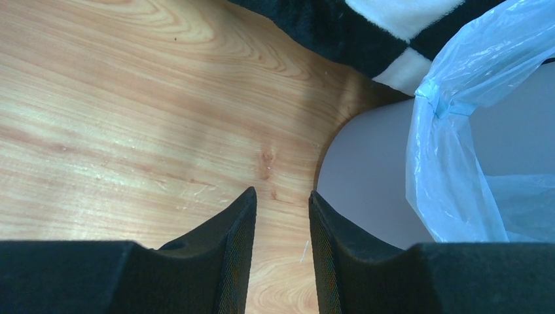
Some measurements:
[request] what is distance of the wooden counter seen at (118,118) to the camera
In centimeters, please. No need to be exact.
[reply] About 21 cm.
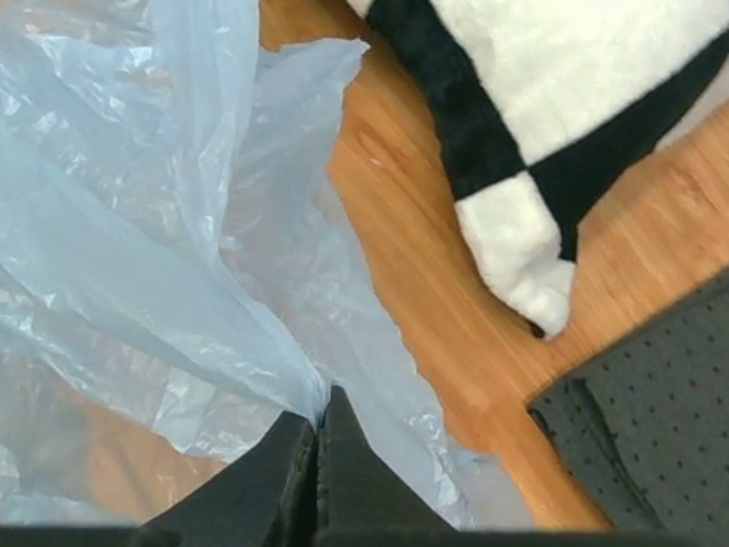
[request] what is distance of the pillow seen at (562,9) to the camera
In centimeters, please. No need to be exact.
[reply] About 42 cm.
